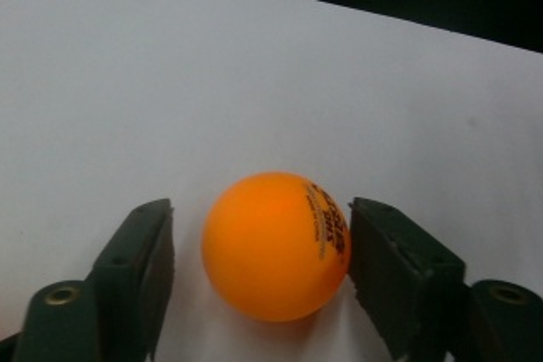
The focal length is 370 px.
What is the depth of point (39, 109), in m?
0.159
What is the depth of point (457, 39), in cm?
22.0
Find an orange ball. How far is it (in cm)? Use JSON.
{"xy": [275, 247], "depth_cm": 7.5}
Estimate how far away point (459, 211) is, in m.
0.142
